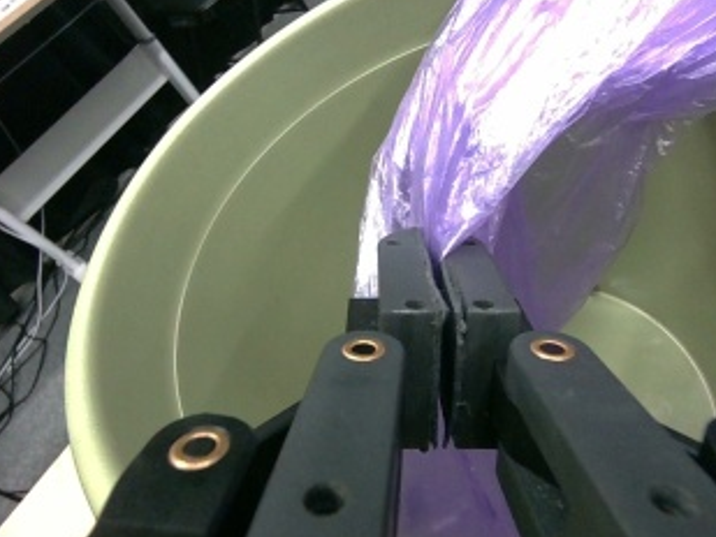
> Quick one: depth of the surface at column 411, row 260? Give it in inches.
3.8 inches
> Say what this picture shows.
A black gripper holds crinkled purple plastic over a round green container.
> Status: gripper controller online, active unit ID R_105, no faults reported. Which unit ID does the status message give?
R_105
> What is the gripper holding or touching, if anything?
It is holding a translucent purple plastic bag between its fingers.
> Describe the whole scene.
A black two-fingered gripper is pinching a shiny, translucent purple plastic bag over a round olive-green bin. To the left of the bin there is a white metal frame, with cables lying on a grey floor.
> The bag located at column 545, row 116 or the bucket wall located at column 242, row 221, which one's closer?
the bag
